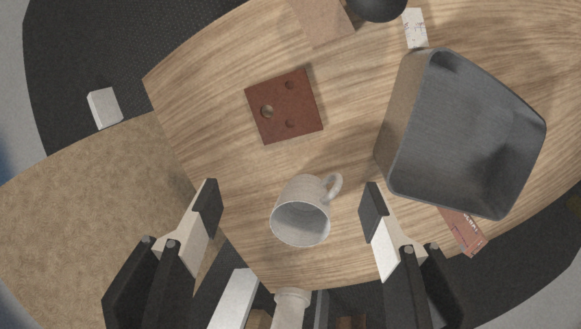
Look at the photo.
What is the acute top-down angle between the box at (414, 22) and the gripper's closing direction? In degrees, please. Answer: Roughly 76°.
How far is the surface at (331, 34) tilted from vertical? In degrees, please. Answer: Roughly 89°.
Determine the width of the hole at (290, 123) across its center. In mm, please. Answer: Roughly 13 millimeters.
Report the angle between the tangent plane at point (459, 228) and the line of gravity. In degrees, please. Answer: Roughly 0°.
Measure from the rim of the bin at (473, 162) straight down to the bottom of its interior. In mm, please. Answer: Roughly 77 millimeters.
